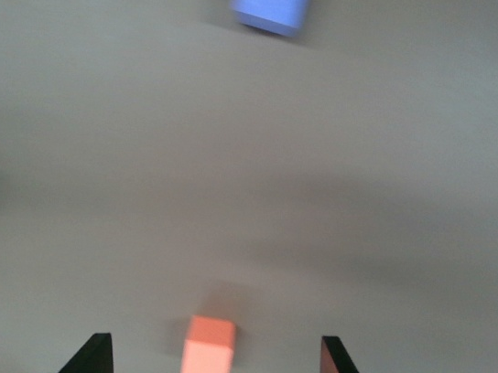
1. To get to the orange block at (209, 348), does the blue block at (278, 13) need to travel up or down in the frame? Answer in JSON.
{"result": "down"}
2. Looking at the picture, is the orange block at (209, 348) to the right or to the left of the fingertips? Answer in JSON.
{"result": "left"}
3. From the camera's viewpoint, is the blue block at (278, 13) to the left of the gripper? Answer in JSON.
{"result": false}
